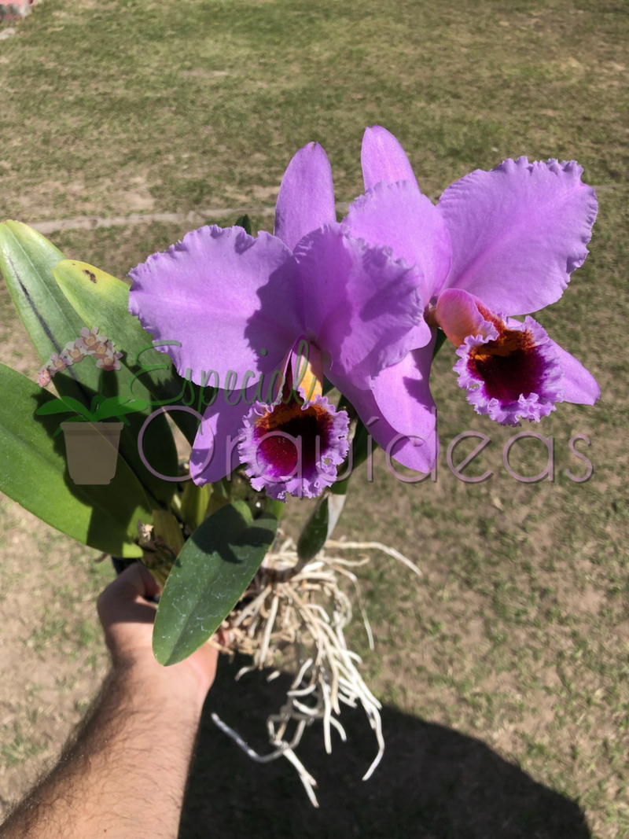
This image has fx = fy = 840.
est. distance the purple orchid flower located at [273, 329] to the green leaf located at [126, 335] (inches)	5
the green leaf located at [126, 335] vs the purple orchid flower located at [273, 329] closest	purple orchid flower
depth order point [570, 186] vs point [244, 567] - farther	point [244, 567]
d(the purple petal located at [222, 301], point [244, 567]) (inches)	7
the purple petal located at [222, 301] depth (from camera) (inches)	17
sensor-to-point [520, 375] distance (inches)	18
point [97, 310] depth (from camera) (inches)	20
